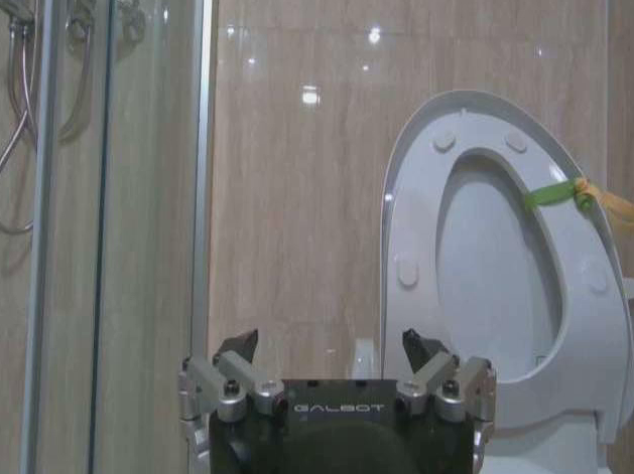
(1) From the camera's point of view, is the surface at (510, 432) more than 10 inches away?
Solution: Yes.
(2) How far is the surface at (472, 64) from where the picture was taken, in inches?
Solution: 36.6 inches, roughly.
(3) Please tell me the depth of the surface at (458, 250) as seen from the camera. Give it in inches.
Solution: I'd say 23.9 inches.
